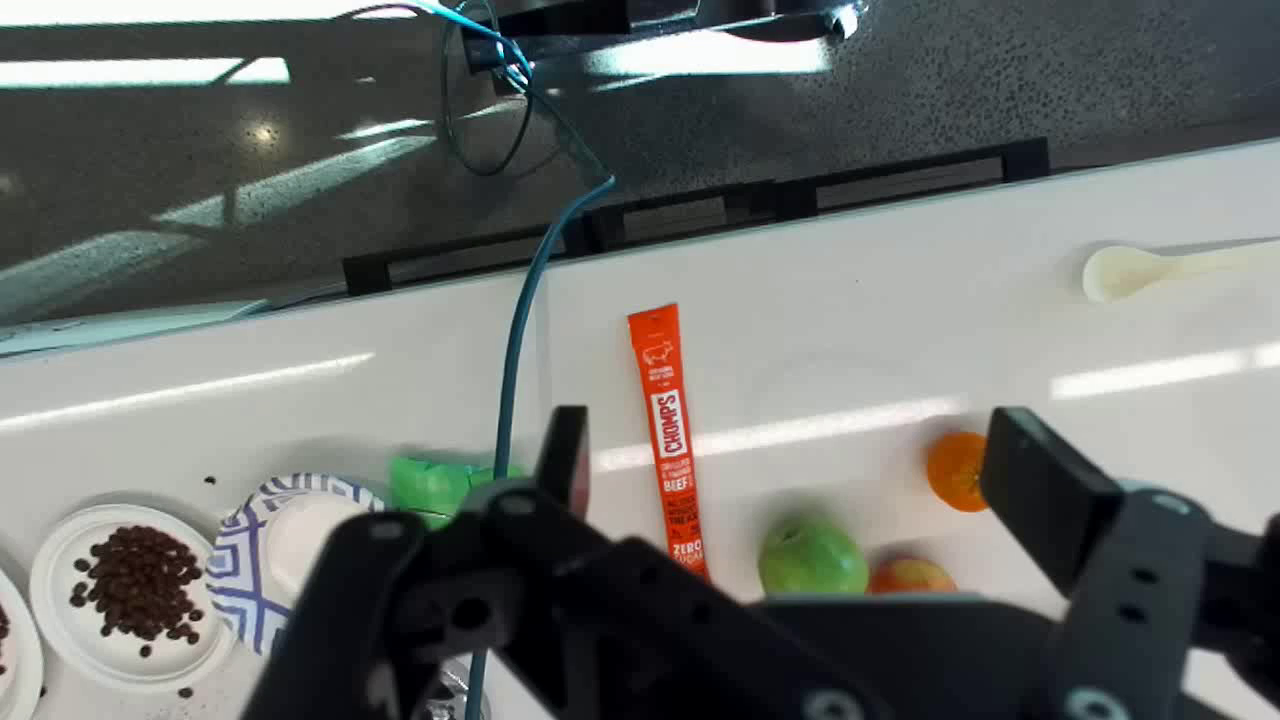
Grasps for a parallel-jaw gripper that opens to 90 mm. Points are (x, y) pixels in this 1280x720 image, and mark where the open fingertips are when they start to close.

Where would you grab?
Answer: [[236, 495], [284, 528]]

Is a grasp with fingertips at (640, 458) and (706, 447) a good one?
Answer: Yes

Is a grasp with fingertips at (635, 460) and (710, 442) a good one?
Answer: Yes

